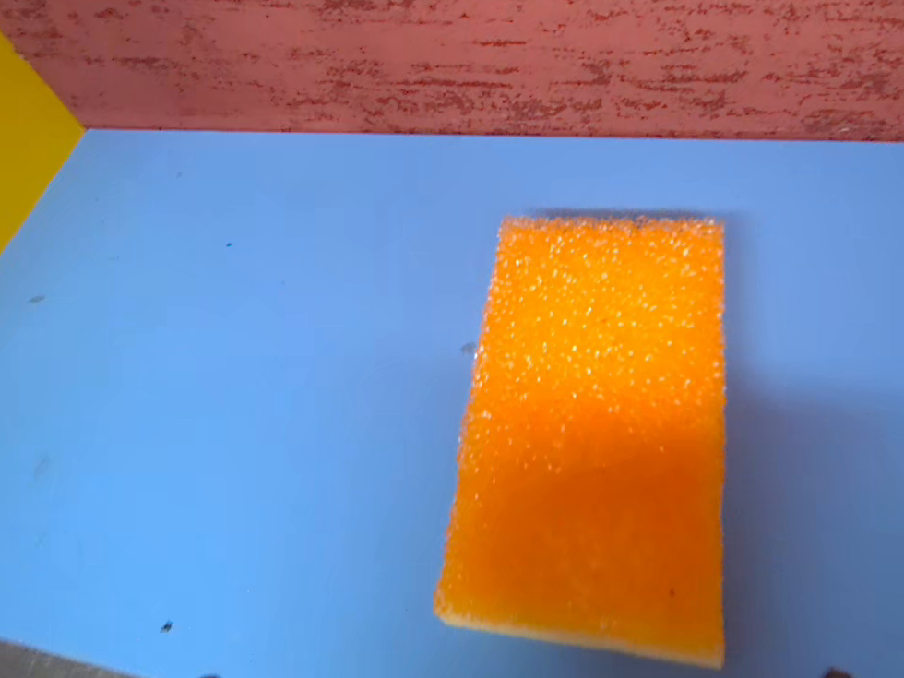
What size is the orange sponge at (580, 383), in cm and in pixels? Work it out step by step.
Real size ≈ 11.8 cm
Edges: (579, 645), (582, 217)
Size in pixels = √((582 − 579)² + (645 − 217)²) = 428 px
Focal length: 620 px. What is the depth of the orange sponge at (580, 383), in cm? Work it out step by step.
Distance = focal length × real size ÷ size in pixels = 620 × 11.8 ÷ 428 = 17.1 cm
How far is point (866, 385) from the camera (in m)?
0.18
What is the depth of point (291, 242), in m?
0.24
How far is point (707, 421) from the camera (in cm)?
16.2
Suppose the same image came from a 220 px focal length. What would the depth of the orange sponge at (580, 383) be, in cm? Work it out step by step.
Distance = focal length × real size ÷ size in pixels = 220 × 11.8 ÷ 428 = 6.1 cm
